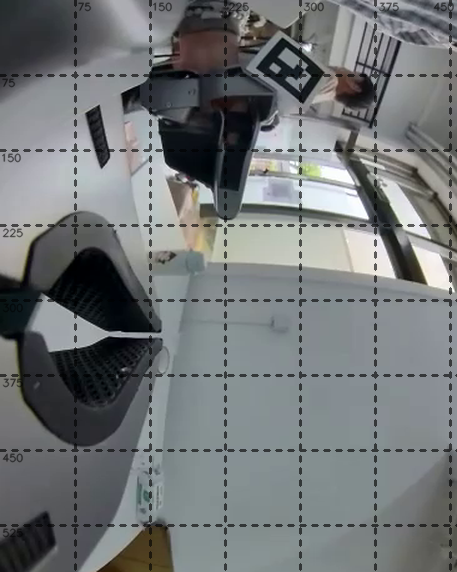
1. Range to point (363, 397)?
68.2cm
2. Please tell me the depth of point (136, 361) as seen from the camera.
8.2cm
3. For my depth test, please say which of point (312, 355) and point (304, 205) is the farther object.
point (304, 205)
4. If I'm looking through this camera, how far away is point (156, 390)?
59.1cm
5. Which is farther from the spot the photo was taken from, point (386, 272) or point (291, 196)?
point (291, 196)
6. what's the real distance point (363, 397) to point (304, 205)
193.8cm
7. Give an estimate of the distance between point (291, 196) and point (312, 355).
187.2cm
